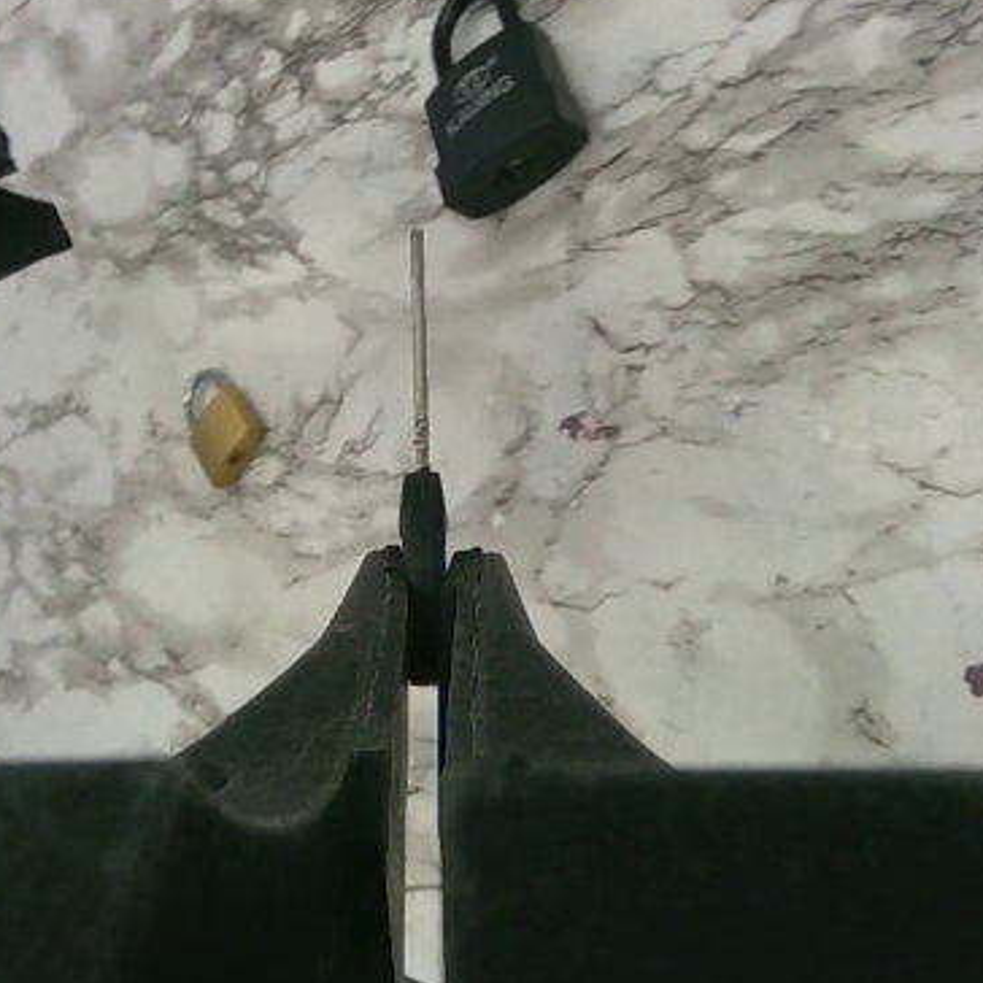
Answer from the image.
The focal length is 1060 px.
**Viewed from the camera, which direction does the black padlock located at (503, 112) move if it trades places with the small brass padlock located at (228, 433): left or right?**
Left

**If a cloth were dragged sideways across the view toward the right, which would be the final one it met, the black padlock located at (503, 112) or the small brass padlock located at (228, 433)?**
The black padlock

